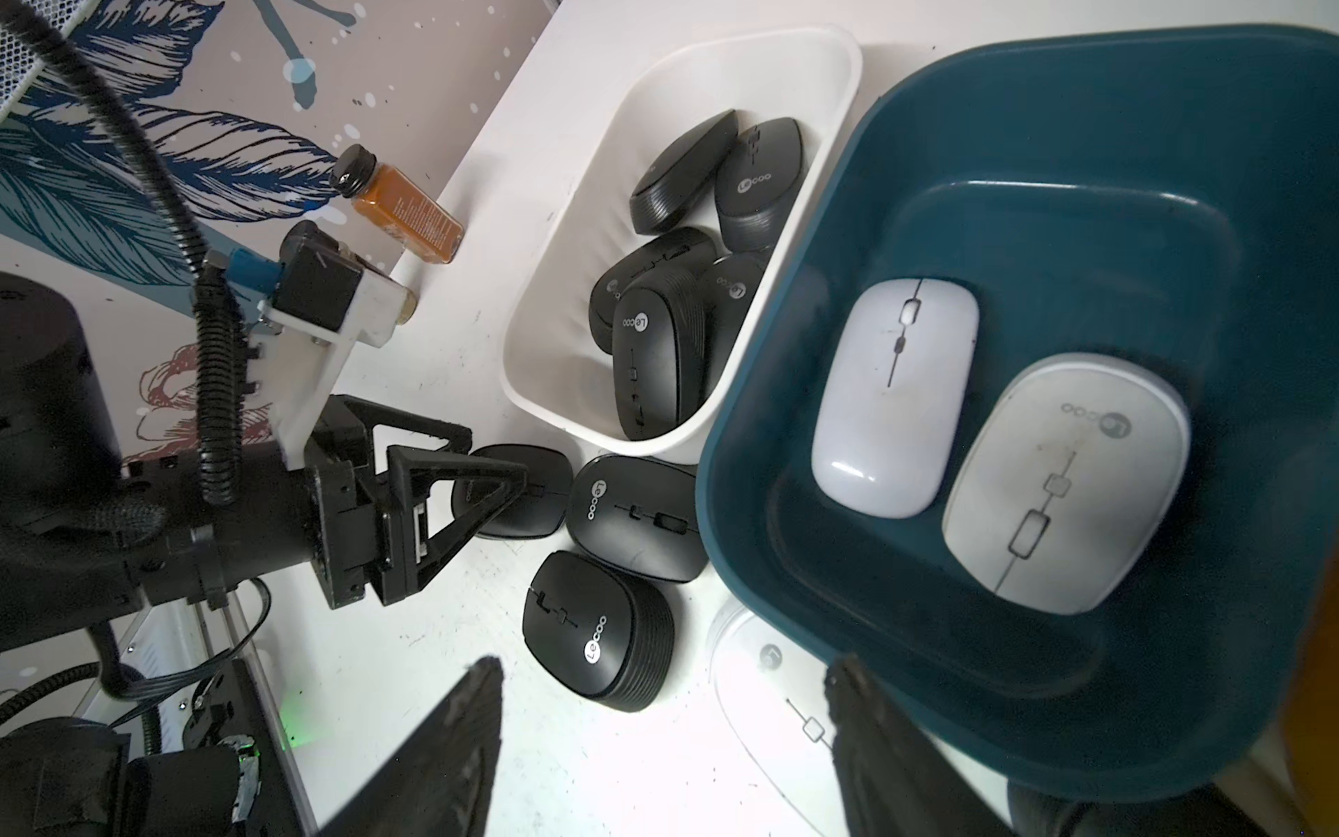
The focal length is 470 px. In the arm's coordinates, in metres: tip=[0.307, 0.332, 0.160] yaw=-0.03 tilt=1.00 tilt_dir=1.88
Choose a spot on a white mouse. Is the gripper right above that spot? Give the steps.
White mouse: pixel (768, 696)
Spot straight below the gripper: (800, 671)
Offset right in the picture ≈ -0.014 m
Offset up in the picture ≈ -0.008 m
Picture right, in the arm's axes = (cos(yaw), sin(yaw)) = (cos(-0.03), sin(-0.03)) = (1.000, -0.030)
Picture up, in the arm's axes = (-sin(yaw), cos(yaw)) = (0.030, 1.000)
Move = offset right · picture right + offset up · picture up = -0.014 · (1.000, -0.030) + (-0.008) · (0.030, 1.000) = (-0.014, -0.008) m
Goal = tip + move = (0.307, 0.332) + (-0.014, -0.008) = (0.293, 0.324) m
Length of the move = √((-0.014)² + (-0.008)²) = 0.016 m
Lined up (within 0.02 m)? 0.016 < 0.02, so yes
